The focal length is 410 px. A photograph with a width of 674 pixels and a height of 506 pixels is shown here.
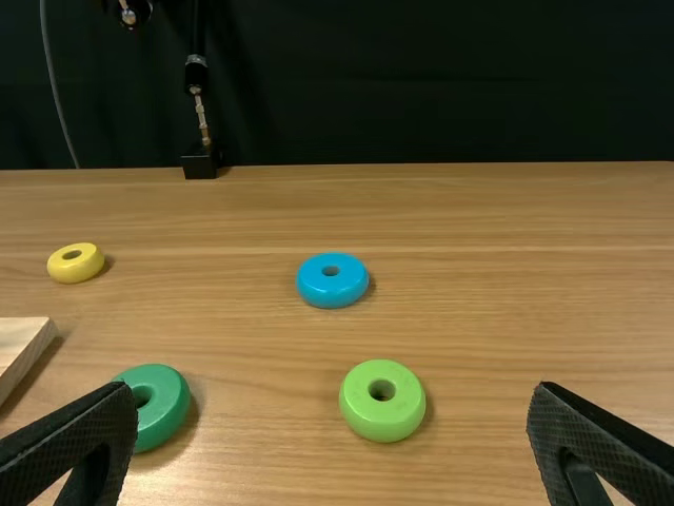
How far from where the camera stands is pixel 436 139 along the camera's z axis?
2.217 feet

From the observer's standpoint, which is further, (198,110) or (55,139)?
(55,139)

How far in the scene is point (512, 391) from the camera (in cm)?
27.1

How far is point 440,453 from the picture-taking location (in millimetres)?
238

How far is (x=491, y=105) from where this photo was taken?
64.2 cm

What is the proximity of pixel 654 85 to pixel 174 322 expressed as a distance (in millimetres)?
739

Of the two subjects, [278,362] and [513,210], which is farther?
[513,210]

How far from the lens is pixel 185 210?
505 mm

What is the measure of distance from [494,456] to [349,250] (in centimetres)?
23.4

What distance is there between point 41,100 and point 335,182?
53.2 cm

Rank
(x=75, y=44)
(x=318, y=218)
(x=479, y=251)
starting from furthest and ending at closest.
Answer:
1. (x=75, y=44)
2. (x=318, y=218)
3. (x=479, y=251)

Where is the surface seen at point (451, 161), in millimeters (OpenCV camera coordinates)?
(205, -158, 693)

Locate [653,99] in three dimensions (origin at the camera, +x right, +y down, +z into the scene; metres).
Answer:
(0.492, -0.237, 0.616)

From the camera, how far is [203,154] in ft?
1.891

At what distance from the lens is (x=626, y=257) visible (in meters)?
0.392

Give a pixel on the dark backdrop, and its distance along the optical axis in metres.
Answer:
(422,84), 0.635 metres

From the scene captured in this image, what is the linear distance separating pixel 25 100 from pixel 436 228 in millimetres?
709

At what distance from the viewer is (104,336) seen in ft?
1.076
